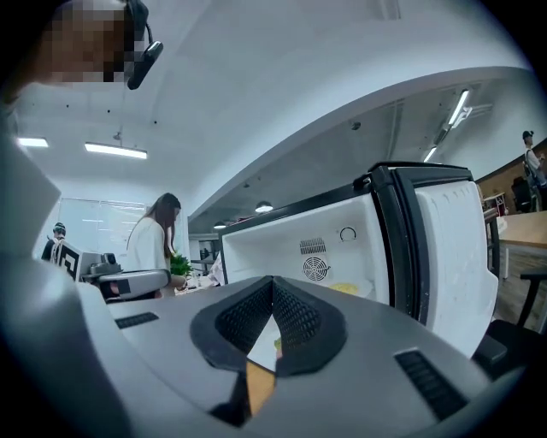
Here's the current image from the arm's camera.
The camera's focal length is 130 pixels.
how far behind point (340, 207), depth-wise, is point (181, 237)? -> 2.599m
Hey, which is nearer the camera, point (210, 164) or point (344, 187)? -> point (344, 187)
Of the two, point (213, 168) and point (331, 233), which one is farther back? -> point (213, 168)
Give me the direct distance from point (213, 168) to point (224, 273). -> 2.391m
